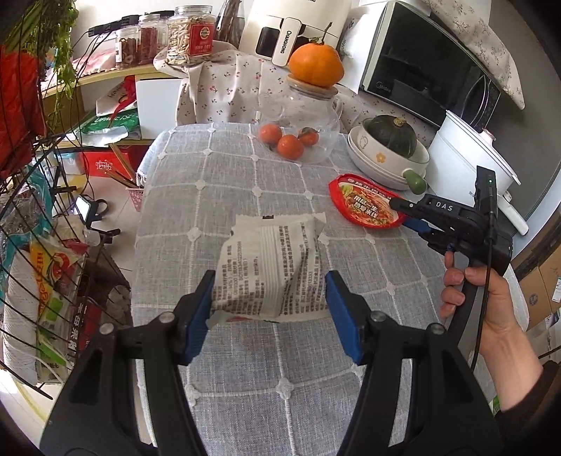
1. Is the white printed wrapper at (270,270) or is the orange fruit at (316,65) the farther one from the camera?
orange fruit
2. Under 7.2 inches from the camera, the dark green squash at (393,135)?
No.
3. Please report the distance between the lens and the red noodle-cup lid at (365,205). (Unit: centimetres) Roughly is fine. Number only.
27
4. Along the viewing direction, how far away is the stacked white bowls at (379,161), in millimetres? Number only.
319
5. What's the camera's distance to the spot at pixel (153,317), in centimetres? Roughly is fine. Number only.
14
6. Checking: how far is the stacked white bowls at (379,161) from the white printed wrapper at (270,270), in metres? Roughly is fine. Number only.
0.30
